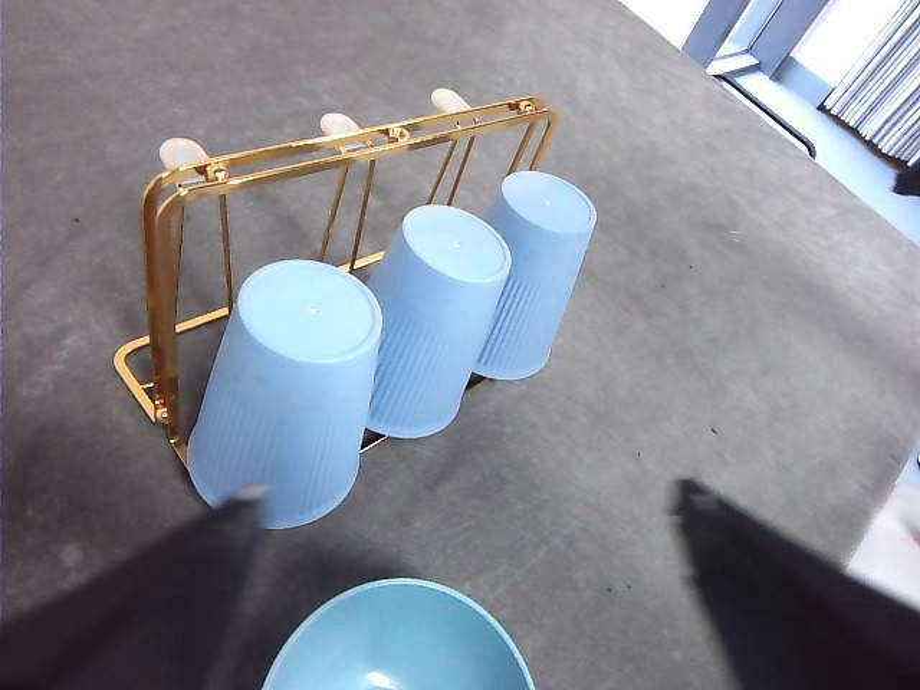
Prompt: Where in the image can you see a bowl?
Response: (396, 638)

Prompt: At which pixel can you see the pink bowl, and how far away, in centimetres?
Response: can't see any pink bowl

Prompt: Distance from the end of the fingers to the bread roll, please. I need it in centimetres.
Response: no bread roll in view

